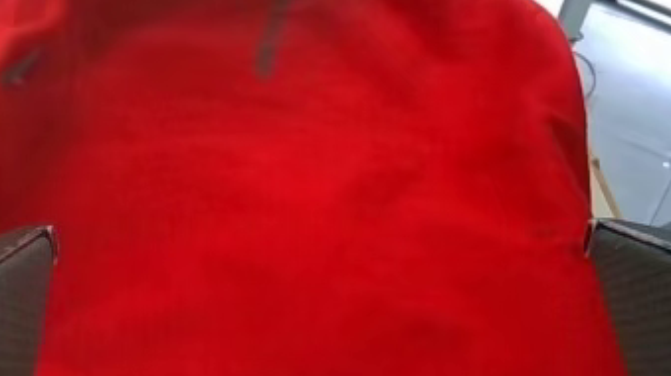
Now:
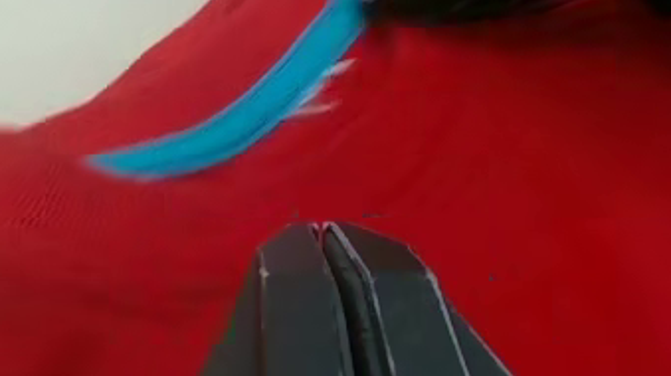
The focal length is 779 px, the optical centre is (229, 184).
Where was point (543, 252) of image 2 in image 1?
[112, 151]
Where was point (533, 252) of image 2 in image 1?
[106, 153]
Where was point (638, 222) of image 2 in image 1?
[170, 120]
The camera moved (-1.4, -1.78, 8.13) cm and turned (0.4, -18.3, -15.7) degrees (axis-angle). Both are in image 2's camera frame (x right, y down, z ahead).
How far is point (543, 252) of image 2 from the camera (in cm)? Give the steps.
In image 1: (112, 151)
Lens distortion: small
With the camera's turn undone = (112, 151) rotated by (-0.4, 18.3, 15.7) degrees = (373, 160)
Disparity in x = 373 − 543 = -170 px
Pixels from centre = 373 − 229 = 144 px
Depth = (focal length × move right − pixels from centre × move ahead) / disparity = (779 × (-1.4) − 144 × 8.13) / (-170) = (-1090.6 − 1170.72) / (-170) = -2261.32 / (-170) = 13.3 cm
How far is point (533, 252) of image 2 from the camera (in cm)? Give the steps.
In image 1: (106, 153)
Lens distortion: small
With the camera's turn undone = (106, 153) rotated by (-0.4, 18.3, 15.7) degrees = (366, 160)
Disparity in x = 366 − 533 = -167 px
Pixels from centre = 366 − 229 = 137 px
Depth = (focal length × move right − pixels from centre × move ahead) / disparity = (779 × (-1.4) − 137 × 8.13) / (-167) = (-1090.6 − 1113.81) / (-167) = -2204.41 / (-167) = 13.2 cm
